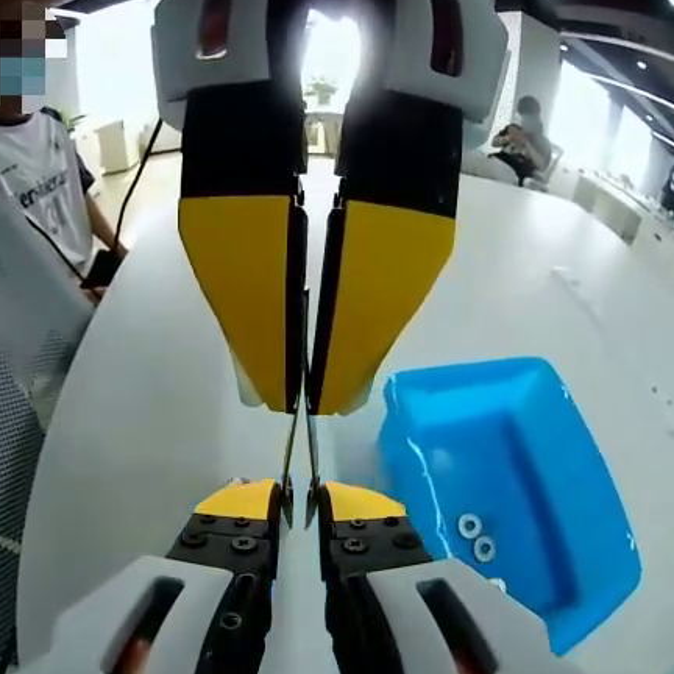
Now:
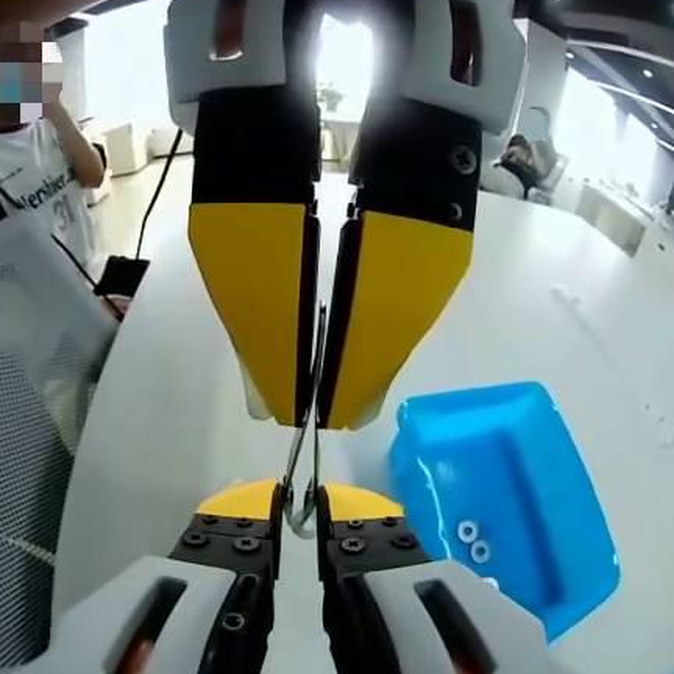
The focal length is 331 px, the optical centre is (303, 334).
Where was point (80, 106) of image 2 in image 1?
[73, 105]
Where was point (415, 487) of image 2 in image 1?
[409, 476]
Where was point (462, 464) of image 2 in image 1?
[461, 450]
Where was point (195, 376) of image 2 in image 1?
[170, 358]
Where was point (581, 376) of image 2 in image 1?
[585, 358]
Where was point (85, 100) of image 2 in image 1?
[77, 98]
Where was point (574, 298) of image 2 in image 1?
[574, 281]
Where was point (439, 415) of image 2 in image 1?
[433, 393]
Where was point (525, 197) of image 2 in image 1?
[520, 185]
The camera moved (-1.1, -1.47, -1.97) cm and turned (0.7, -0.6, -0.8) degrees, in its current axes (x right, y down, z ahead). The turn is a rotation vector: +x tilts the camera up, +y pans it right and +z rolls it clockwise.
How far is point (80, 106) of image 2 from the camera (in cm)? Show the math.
In image 1: (73, 105)
Lens distortion: too large to triangulate
Depth ≈ 274.7 cm
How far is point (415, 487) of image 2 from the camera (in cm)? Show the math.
In image 1: (409, 476)
Lens distortion: too large to triangulate
Depth ≈ 16.1 cm
